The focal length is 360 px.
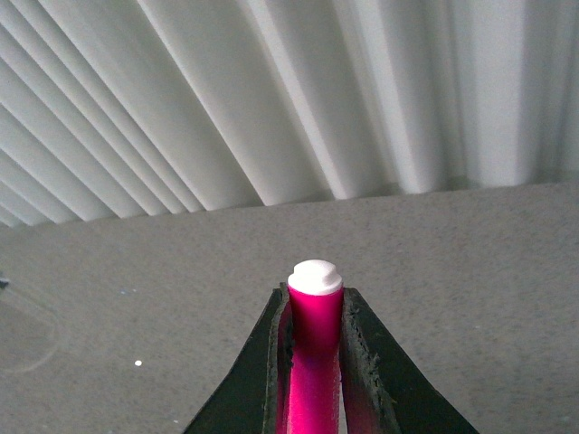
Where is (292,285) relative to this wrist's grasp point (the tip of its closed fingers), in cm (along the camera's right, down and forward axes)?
(-0.7, -0.6, -0.5)

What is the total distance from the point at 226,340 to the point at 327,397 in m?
0.406

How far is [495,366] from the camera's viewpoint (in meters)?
0.336

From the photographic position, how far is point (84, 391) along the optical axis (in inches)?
20.38

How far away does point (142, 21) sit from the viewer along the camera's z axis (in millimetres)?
473

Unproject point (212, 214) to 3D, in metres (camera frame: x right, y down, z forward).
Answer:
(-0.148, -0.013, 0.691)

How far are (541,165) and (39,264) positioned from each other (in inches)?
39.17

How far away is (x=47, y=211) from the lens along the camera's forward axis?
0.925 m

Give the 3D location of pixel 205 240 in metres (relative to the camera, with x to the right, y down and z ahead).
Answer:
(-0.150, 0.034, 0.646)

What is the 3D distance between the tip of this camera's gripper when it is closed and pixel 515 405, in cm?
31.4

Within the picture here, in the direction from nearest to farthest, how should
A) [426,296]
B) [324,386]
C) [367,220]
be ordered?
[324,386], [426,296], [367,220]

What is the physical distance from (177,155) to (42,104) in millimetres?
272

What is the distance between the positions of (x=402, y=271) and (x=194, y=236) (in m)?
0.384

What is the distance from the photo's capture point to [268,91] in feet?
1.638

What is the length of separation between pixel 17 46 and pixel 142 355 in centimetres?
49.6

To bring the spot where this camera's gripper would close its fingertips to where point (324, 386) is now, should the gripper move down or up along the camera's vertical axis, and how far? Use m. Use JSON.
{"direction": "down", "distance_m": 0.023}

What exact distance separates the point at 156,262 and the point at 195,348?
0.225 meters

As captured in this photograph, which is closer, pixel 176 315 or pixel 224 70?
pixel 224 70

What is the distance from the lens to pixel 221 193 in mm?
679

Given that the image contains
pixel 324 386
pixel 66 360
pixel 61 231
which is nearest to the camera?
pixel 324 386

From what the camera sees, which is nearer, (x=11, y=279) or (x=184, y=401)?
(x=184, y=401)

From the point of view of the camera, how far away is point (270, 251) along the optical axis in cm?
56.2

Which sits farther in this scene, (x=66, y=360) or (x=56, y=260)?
(x=56, y=260)

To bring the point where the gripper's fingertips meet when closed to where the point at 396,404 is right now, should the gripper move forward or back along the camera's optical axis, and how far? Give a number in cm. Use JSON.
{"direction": "back", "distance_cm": 3.9}

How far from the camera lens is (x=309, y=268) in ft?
0.313

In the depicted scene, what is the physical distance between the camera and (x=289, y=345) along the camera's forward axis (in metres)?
0.081

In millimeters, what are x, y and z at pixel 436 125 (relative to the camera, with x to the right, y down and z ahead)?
(193, -126, 471)
